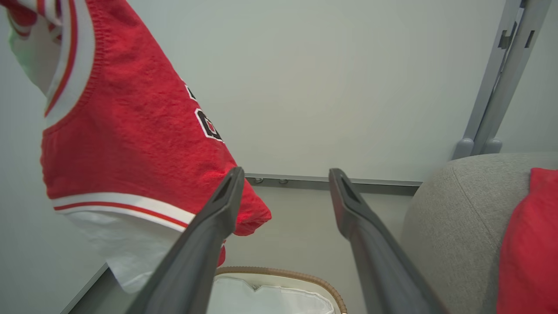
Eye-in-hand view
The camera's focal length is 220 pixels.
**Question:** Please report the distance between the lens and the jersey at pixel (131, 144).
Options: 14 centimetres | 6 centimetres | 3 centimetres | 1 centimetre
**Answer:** 14 centimetres

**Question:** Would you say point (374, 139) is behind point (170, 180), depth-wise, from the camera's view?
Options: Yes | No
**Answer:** Yes

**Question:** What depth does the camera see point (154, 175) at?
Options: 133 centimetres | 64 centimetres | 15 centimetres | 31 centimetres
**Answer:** 15 centimetres

